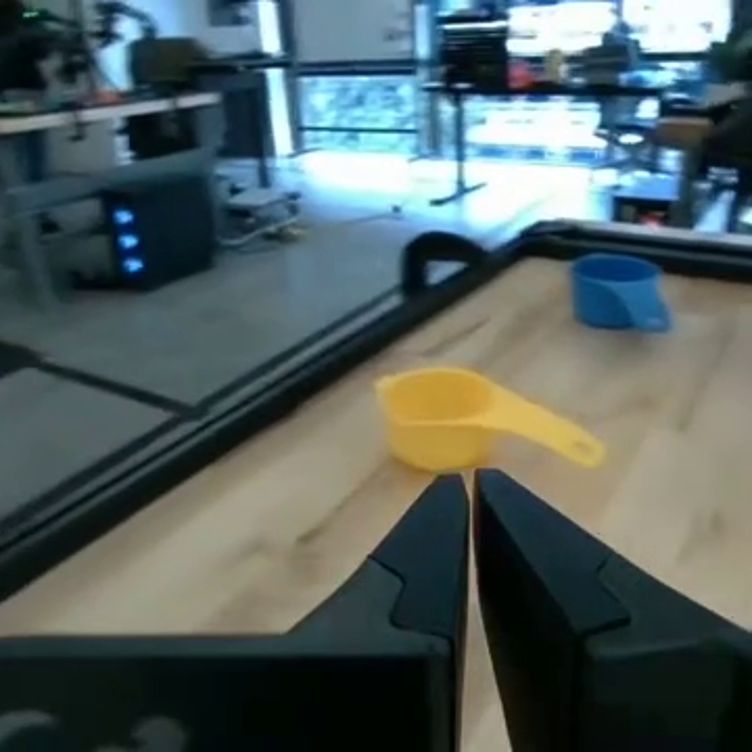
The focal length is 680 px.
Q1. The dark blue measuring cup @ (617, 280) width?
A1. About 3.1 in

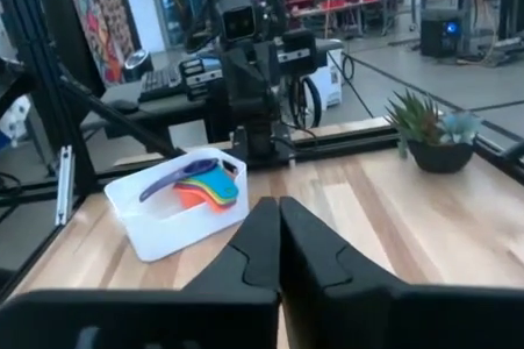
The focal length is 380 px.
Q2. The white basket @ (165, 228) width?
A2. About 7.2 in

